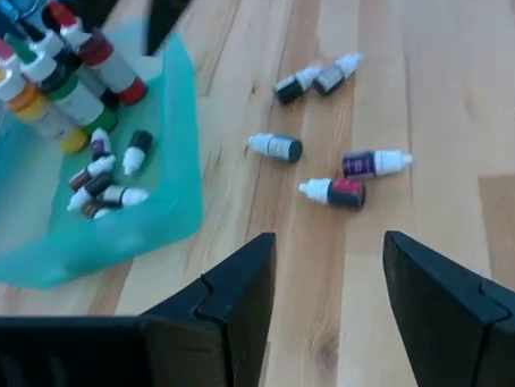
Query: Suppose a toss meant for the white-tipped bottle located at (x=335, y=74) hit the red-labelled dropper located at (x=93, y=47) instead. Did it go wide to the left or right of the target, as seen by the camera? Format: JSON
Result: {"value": "left"}
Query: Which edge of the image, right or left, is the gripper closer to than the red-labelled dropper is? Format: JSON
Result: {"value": "right"}
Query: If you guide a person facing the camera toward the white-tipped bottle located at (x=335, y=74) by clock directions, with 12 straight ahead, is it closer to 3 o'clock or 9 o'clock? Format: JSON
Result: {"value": "9 o'clock"}
